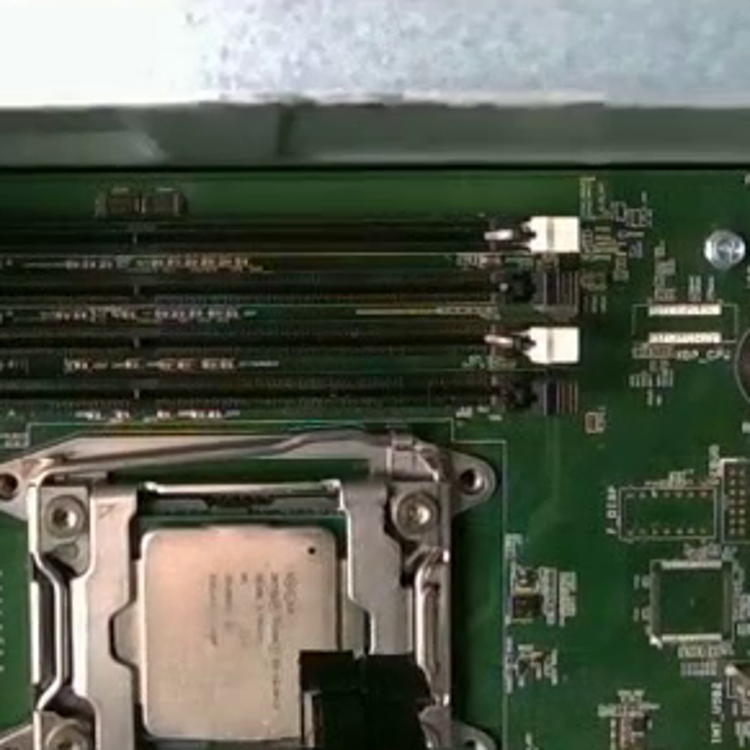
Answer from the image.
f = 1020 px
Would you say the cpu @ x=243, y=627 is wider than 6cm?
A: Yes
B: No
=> B: No
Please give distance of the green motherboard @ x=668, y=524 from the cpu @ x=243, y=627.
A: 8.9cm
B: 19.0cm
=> A: 8.9cm
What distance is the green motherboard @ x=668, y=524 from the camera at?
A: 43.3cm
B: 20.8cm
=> B: 20.8cm
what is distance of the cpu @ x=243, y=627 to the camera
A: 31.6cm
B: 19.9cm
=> B: 19.9cm
